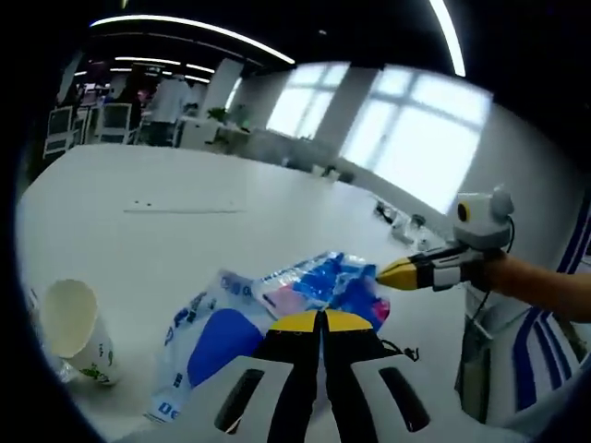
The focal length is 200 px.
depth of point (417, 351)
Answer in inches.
9.8 in
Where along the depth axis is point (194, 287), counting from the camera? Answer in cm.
21.1 cm
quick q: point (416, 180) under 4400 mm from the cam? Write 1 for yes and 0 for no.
1
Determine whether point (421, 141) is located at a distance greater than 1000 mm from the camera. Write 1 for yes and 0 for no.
1
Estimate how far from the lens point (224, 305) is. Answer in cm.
20.4 cm
